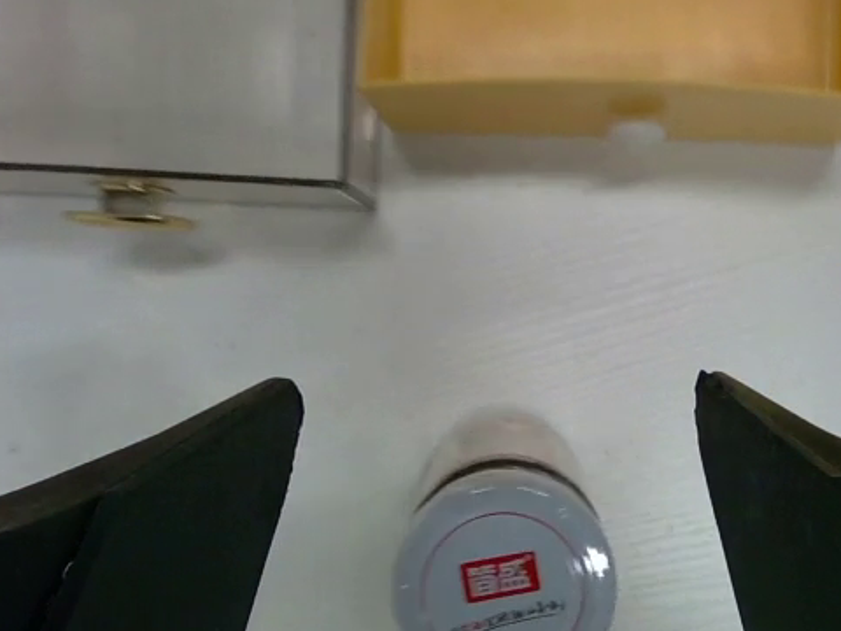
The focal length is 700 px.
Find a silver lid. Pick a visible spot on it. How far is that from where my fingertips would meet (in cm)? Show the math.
Where the fingertips would meet: at (495, 389), depth ≈ 14.9 cm
Silver lid: at (507, 584), depth ≈ 18.6 cm
Forward = object depth - fingertip depth = 18.6 - 14.9 = 3.7 cm
Right of the fingertips ≈ 0.2 cm
Down from the fingertips ≈ 5.8 cm
Total distance = √(forward² + right² + down²) = √(3.7² + 0.2² + 5.8²) = 6.9 cm
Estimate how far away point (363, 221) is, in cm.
27.9
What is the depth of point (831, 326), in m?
0.288
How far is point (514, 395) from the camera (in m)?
0.282
